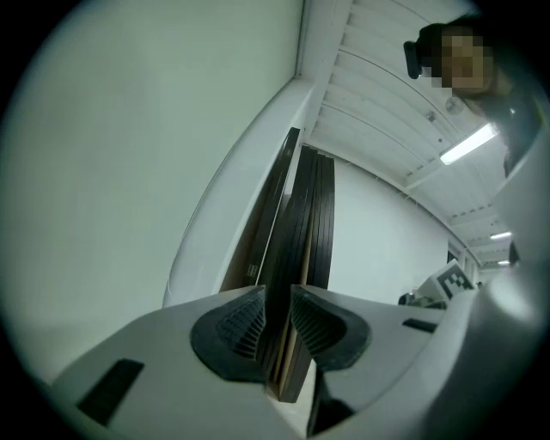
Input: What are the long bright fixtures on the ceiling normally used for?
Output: Lighting the room
Input: So which is further, the spot at pixel (306, 243) or the spot at pixel (352, 243)?
Output: The spot at pixel (352, 243).
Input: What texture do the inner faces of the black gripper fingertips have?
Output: Ridged, with parallel grooves
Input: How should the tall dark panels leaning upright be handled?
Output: Grip one firmly by its edge and move it slowly so the others don't topple.
Input: how far is it the spot at pixel (306, 243) to the dark boards at pixel (301, 223)
Output: 11.2 cm.
Input: I'm trying to tell which is farther from the camera, the spot at pixel (241, 235) or the dark boards at pixel (301, 223).
Output: The dark boards at pixel (301, 223).
Input: Is the spot at pixel (265, 233) less than 100 cm away from where the picture was taken? Write 1 for yes and 0 for no.
Output: 1
